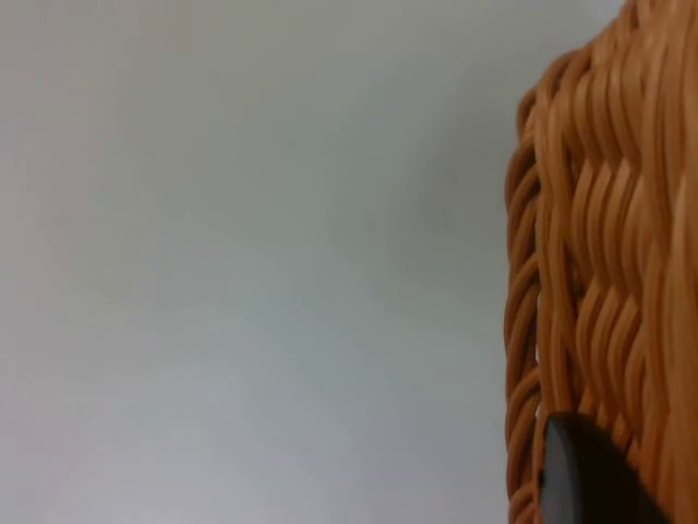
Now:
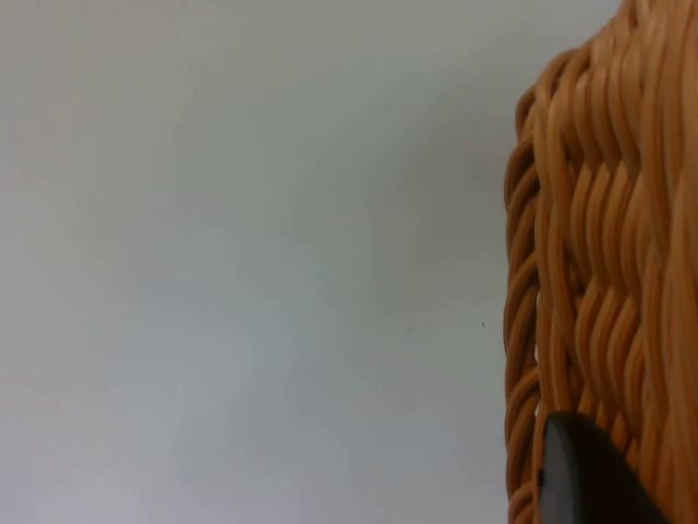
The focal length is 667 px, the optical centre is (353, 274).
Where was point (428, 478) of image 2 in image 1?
[422, 357]
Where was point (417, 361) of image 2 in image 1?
[390, 254]
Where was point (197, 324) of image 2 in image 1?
[173, 253]
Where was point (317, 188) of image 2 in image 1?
[260, 109]
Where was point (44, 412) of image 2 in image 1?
[52, 351]
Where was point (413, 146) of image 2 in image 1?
[346, 52]
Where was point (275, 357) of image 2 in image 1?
[253, 271]
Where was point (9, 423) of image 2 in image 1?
[23, 365]
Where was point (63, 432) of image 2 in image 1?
[74, 366]
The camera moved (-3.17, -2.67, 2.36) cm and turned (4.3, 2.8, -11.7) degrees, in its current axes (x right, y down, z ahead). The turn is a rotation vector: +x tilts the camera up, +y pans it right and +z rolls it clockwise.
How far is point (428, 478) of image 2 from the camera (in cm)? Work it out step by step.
Match in image 1: (422, 357)
Lens distortion: small
Without the rotation = (422, 357) rotated by (-4.3, -2.8, 11.7) degrees = (367, 417)
Disparity in x = 367 - 428 = -61 px
Pixels from centre = 367 - 353 = 14 px
Depth = (focal length * move right - pixels from centre * move ahead) / disparity = (667 * (-3.17) - 14 * 2.36) / (-61) = (-2114.39 - 33.04) / (-61) = -2147.43 / (-61) = 35.2 cm
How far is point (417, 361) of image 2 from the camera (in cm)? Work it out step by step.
Match in image 1: (390, 254)
Lens distortion: small
Without the rotation = (390, 254) rotated by (-4.3, -2.8, 11.7) degrees = (356, 308)
Disparity in x = 356 - 417 = -61 px
Pixels from centre = 356 - 353 = 3 px
Depth = (focal length * move right - pixels from centre * move ahead) / disparity = (667 * (-3.17) - 3 * 2.36) / (-61) = (-2114.39 - 7.08) / (-61) = -2121.47 / (-61) = 34.8 cm
